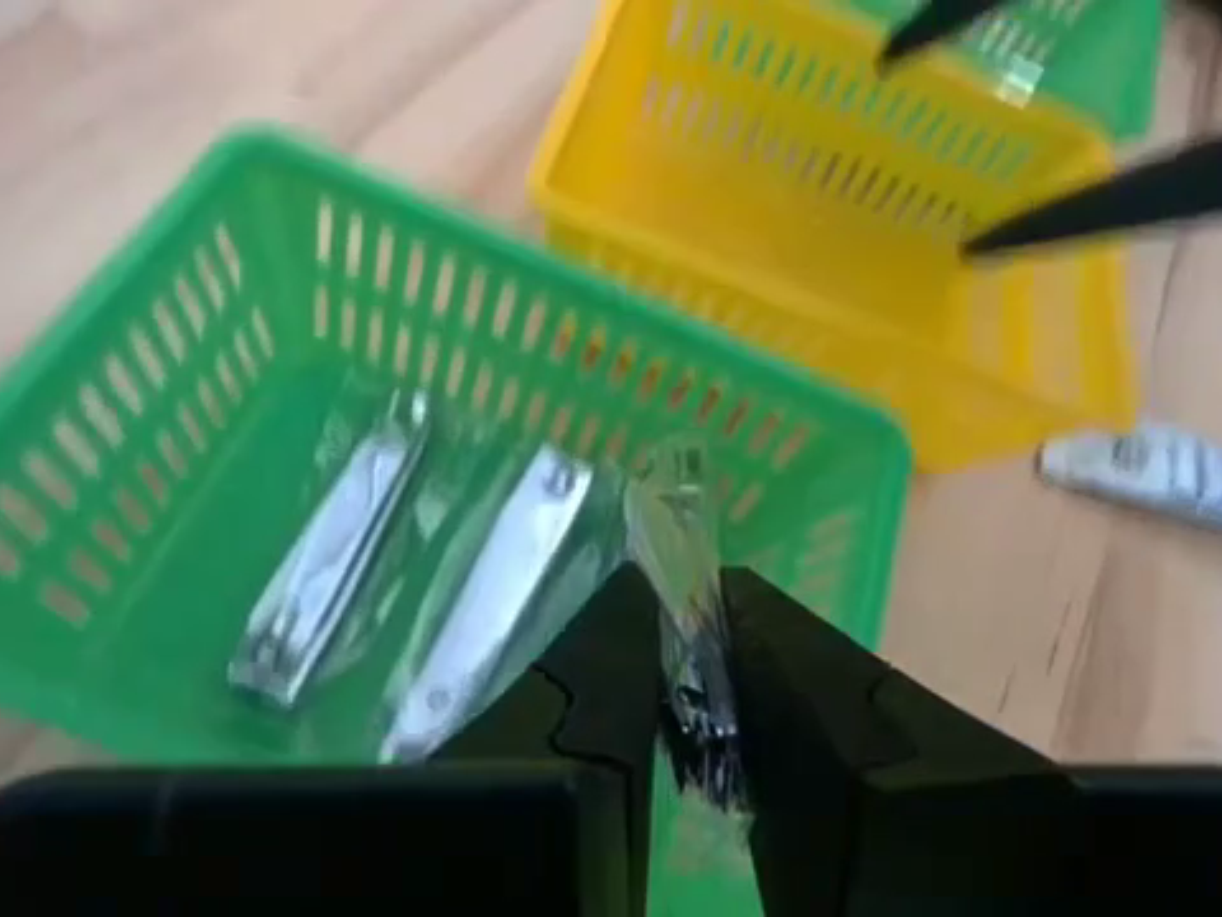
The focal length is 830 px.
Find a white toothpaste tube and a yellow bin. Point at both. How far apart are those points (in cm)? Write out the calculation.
White toothpaste tube: at (1157, 469), depth ≈ 25.3 cm
Yellow bin: at (767, 182), depth ≈ 27.5 cm
Gap across the image ≈ 15.1 cm
Depth gap = 27.5 − 25.3 = 2.2 cm
Distance = √(gap across the image² + depth gap²) = √(15.1² + 2.2²) = 15.3 cm
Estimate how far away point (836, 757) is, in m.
0.061
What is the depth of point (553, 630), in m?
0.188
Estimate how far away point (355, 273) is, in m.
0.183
